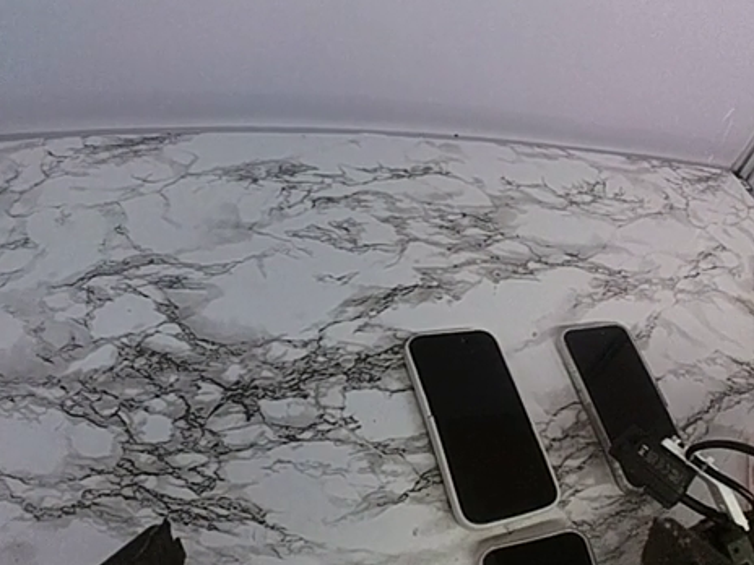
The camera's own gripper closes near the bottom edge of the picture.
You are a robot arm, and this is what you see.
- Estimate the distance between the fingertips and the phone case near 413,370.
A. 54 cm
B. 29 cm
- B
